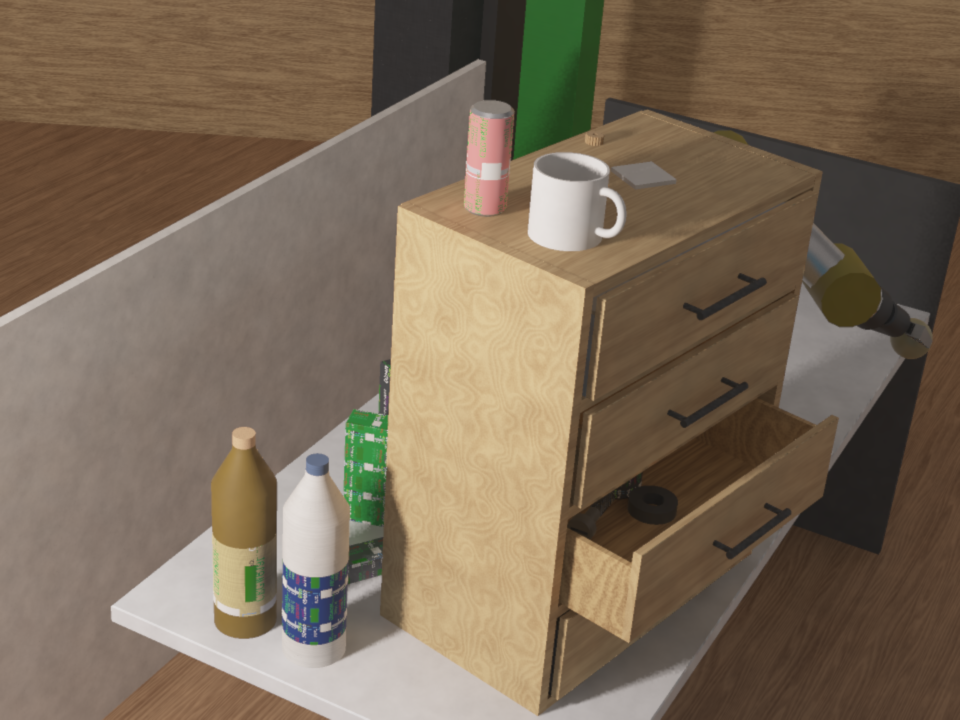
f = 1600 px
| the spot at column 341, row 588 z-depth | 2.1 m |
| the tile at column 643, row 175 z-depth | 2.1 m |
| the bolt at column 590, row 517 z-depth | 2.2 m |
| the mug at column 571, row 202 z-depth | 1.9 m |
| the spot at column 505, row 657 z-depth | 2.1 m |
